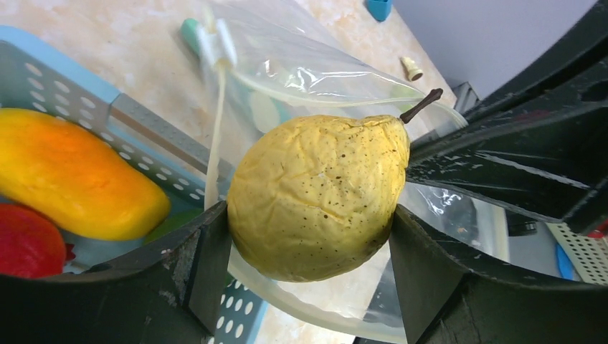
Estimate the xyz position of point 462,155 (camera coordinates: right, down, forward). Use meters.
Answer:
(0.069, -0.008, 0.139)

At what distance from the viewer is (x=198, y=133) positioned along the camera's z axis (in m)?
0.289

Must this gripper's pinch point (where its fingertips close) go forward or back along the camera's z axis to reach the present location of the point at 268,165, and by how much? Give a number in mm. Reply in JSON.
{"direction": "back", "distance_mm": 33}

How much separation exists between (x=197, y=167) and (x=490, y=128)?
0.168m

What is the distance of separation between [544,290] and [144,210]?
8.54 inches

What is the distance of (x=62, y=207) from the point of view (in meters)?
0.178

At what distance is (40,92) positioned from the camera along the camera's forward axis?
0.189 m

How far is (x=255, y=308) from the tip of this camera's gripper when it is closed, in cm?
9.4

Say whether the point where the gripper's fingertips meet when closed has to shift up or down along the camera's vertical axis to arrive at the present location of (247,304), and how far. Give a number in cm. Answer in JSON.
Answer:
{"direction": "down", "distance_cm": 7.1}

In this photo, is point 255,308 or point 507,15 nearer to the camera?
point 255,308

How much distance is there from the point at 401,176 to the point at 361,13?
1.447 feet

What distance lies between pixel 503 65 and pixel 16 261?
2.320ft

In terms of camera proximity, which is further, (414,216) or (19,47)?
(19,47)

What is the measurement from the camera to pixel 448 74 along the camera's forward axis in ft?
2.084

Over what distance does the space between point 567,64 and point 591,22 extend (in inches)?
0.76

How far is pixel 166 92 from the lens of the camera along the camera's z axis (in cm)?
28.0

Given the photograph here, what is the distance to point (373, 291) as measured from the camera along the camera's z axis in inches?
14.48

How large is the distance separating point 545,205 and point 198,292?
157 mm

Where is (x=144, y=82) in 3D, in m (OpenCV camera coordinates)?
(-0.145, -0.079, 0.271)

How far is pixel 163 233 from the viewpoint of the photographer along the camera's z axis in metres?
0.207

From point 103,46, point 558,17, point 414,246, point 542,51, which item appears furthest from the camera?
point 542,51

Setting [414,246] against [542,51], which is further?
[542,51]

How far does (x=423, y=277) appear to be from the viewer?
9.8cm

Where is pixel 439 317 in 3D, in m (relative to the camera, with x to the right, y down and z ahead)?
(0.036, 0.041, 0.086)

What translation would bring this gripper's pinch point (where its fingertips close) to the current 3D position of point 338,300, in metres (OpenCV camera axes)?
(0.032, 0.120, 0.186)

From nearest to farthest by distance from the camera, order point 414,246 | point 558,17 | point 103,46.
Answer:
1. point 414,246
2. point 103,46
3. point 558,17

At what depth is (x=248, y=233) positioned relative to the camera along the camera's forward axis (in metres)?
0.116
